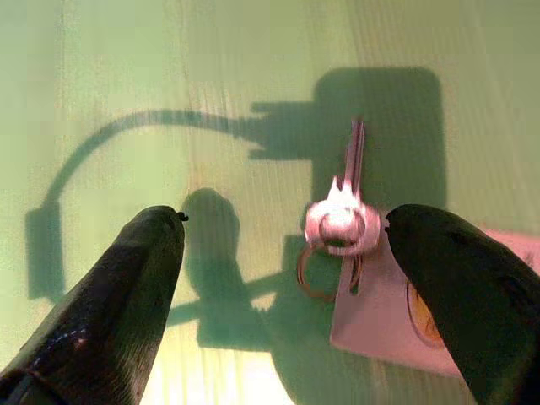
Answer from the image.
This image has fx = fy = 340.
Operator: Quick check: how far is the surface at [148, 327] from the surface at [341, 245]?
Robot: 2.6 inches
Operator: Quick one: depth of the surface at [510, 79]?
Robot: 5.0 inches
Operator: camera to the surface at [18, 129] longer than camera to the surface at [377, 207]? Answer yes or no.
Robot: Yes
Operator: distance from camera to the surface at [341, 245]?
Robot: 4.5 inches
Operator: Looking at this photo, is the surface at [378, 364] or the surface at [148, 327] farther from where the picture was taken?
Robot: The surface at [378, 364]
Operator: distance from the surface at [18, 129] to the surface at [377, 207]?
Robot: 5.9 inches
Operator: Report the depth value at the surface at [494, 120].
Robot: 5.0 inches
